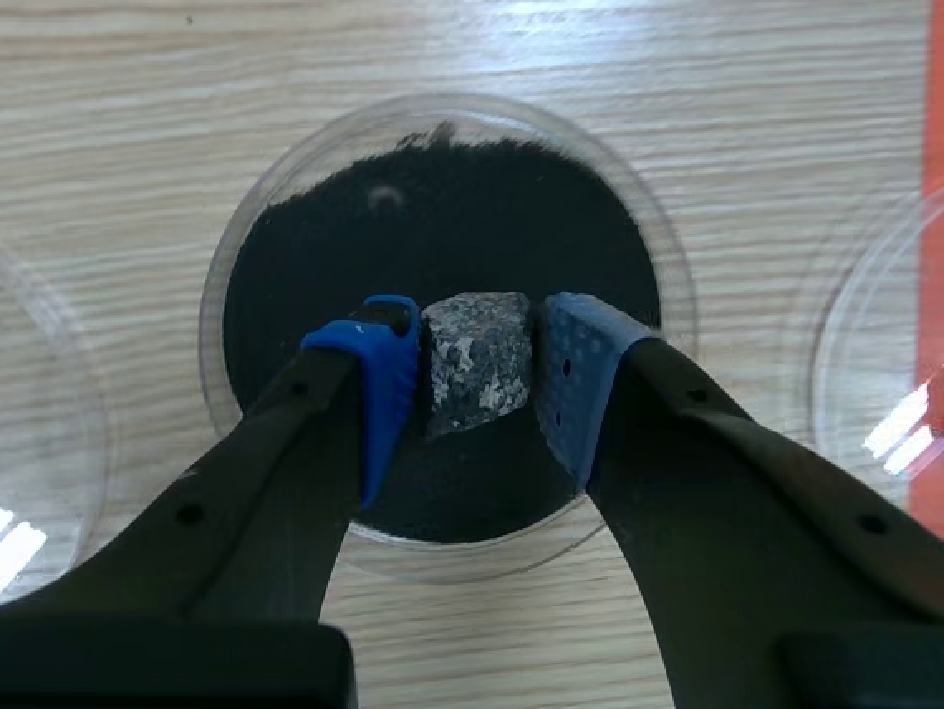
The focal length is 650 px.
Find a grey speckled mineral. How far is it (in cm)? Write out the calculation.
Pixel: (476, 356)
Endpoints: (424, 366), (530, 362)
Apparent size = √((530 − 424)² + (366 − 362)²) = 106 px
True size ≈ 2.3 cm
Distance = focal length × true size ÷ apparent size = 650 × 2.3 ÷ 106 = 14.1 cm
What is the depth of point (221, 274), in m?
0.126
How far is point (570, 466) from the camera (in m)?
0.132
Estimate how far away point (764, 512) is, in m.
0.080
